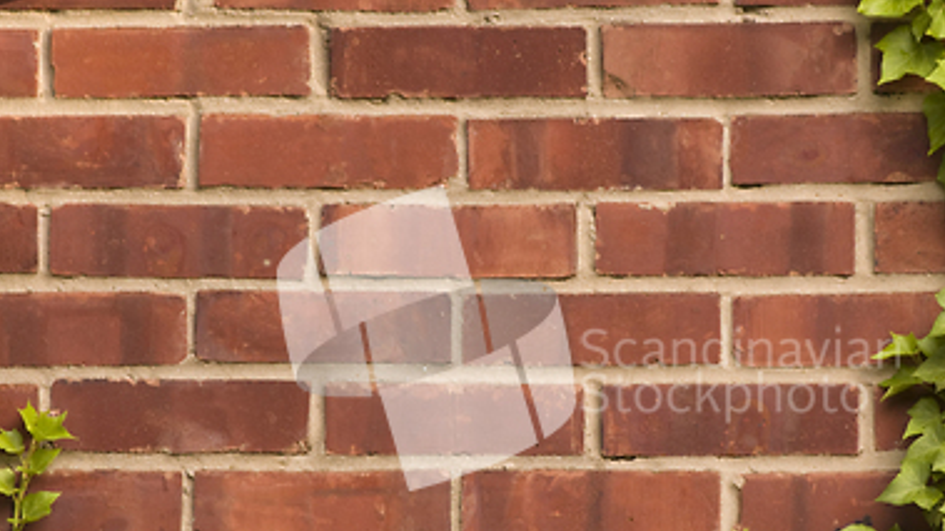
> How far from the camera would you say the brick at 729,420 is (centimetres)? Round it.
91 centimetres.
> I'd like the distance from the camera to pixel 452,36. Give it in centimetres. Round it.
91 centimetres.
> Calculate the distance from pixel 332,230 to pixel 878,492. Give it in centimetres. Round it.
48 centimetres.
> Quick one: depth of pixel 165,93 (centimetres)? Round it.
92 centimetres.
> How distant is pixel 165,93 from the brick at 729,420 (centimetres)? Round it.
52 centimetres.
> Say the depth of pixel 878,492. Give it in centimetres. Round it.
91 centimetres.
